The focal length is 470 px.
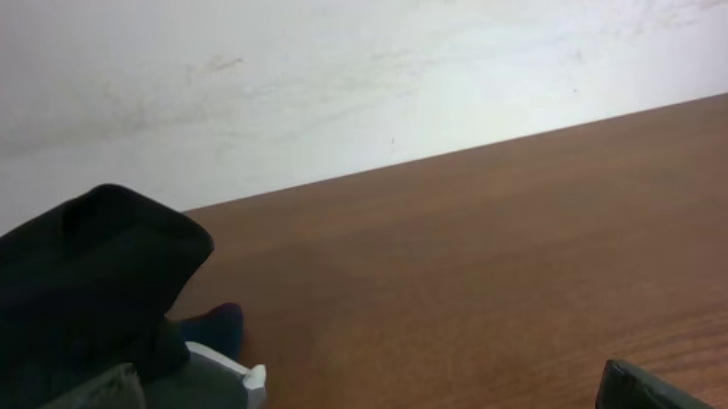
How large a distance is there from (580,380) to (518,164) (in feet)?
1.10

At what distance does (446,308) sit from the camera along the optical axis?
1.202 feet

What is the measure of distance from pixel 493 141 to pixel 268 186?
1.028 feet

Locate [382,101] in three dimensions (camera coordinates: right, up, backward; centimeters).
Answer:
(2.4, 13.0, -59.9)

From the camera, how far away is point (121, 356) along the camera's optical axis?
0.731ft

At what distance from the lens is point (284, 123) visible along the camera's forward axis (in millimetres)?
590

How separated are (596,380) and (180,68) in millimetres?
513

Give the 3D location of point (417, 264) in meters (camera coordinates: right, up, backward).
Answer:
(0.049, -0.055, -0.426)

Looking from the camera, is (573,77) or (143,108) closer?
(143,108)

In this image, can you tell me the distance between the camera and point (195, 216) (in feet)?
1.93

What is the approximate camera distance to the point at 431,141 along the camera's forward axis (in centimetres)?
63.4

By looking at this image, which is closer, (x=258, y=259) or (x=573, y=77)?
(x=258, y=259)

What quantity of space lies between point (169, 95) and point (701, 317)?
55.8 centimetres

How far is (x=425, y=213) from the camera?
0.51 meters

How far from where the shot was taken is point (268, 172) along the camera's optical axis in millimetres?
613

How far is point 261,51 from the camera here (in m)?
0.55

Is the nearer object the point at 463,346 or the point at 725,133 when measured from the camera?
the point at 463,346

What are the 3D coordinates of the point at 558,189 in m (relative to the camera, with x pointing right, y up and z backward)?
(0.214, 0.017, -0.509)

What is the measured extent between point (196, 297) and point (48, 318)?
0.23 metres

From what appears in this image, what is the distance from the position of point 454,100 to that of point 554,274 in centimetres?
30.5

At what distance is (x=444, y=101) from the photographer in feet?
2.01

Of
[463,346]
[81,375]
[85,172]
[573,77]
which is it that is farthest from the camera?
[573,77]

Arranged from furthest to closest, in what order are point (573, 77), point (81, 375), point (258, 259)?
1. point (573, 77)
2. point (258, 259)
3. point (81, 375)
